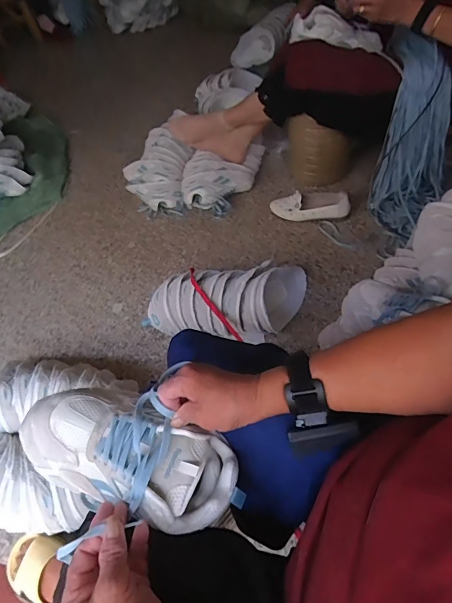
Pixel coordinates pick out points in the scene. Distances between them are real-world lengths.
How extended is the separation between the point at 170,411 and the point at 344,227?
0.914 meters

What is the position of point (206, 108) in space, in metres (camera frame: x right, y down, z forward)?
(-0.073, -0.720, 1.449)

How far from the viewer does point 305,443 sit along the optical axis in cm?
37.4

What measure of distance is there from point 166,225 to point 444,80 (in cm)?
83.4

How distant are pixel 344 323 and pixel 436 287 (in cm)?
19.6

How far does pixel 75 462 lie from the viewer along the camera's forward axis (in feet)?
1.357

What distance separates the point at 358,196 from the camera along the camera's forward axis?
3.932 ft

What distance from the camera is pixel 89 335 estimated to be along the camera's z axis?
3.519 ft

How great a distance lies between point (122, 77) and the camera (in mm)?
1936

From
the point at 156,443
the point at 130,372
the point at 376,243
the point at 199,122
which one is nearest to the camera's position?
the point at 156,443

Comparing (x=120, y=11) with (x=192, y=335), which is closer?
(x=192, y=335)

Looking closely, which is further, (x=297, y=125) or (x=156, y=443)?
(x=297, y=125)

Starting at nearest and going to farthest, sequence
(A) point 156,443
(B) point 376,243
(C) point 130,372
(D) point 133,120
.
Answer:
(A) point 156,443 → (C) point 130,372 → (B) point 376,243 → (D) point 133,120

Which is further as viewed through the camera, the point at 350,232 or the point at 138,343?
the point at 350,232

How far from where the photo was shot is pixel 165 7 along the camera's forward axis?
7.313ft

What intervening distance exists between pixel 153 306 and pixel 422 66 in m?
0.827

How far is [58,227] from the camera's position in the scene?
53.39 inches

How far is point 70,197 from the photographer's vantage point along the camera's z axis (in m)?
1.436

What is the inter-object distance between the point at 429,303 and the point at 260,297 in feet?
1.207

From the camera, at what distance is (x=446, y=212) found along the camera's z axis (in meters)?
0.753

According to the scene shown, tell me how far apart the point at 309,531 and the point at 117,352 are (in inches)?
30.45

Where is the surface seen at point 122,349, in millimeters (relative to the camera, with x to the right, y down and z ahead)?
(-272, 127, 1023)

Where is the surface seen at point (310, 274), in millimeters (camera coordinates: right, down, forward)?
(237, -75, 1082)
